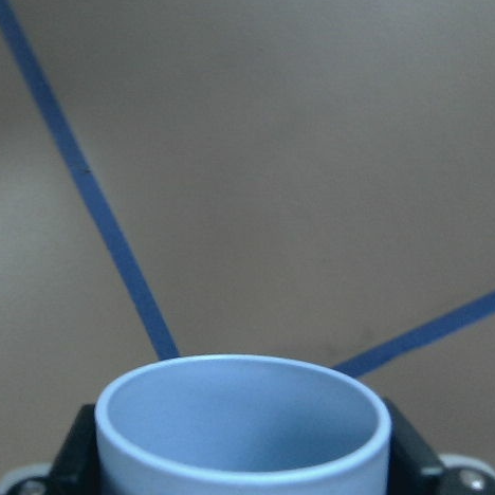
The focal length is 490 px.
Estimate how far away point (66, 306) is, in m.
0.24
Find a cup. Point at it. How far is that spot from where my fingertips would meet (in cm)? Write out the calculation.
Where the fingertips would meet: at (233, 419), depth ~ 16.0 cm
Cup: at (231, 423), depth ~ 16.3 cm
Ahead = object depth - fingertip depth = 16.3 - 16.0 = 0.3 cm
Right of the fingertips ~ -0.1 cm
Down from the fingertips ~ 0.2 cm
Straight-line distance = sqrt(ahead**2 + right**2 + down**2) = sqrt(0.3**2 + (-0.1)**2 + 0.2**2) = 0.4 cm
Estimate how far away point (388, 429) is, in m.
0.12
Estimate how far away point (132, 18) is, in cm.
24.0
